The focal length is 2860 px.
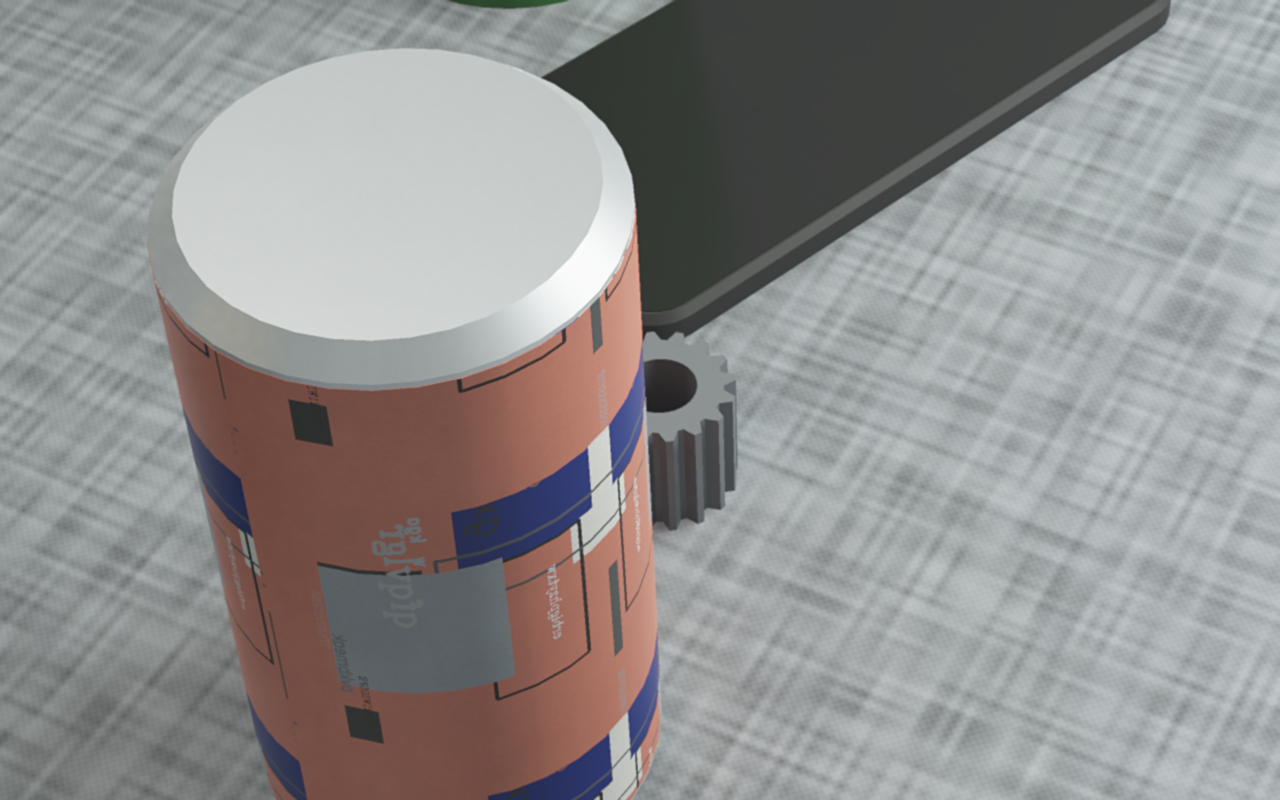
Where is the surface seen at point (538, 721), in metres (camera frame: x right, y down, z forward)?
(-0.015, 0.047, 0.422)

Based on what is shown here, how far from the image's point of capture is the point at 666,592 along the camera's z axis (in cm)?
49.2

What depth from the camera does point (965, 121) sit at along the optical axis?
1.838ft

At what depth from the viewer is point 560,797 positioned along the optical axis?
17.25 inches

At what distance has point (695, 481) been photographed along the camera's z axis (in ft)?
1.620

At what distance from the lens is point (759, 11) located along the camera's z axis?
23.07 inches

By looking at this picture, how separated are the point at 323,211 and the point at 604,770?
109 millimetres

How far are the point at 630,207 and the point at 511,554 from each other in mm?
51

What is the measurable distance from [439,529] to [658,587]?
11.2 cm

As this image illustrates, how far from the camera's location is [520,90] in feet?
1.301

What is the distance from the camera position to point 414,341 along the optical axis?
0.364 metres

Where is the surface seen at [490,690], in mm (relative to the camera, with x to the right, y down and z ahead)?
(-22, 42, 412)

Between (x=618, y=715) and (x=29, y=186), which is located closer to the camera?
(x=618, y=715)

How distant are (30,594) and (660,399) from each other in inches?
4.53

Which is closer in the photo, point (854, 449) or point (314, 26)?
point (854, 449)

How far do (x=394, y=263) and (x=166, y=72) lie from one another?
234 mm

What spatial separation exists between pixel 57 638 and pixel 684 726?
0.109m

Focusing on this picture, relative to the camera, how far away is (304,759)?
43.4cm

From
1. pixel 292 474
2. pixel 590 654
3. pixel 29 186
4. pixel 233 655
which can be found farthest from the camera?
pixel 29 186

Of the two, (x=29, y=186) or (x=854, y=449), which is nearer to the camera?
(x=854, y=449)

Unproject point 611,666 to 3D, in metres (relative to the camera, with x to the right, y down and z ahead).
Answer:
(-0.004, 0.040, 0.428)

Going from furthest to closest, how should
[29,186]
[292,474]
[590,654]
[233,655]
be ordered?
[29,186] > [233,655] > [590,654] > [292,474]

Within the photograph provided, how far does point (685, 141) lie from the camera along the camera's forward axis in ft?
1.835
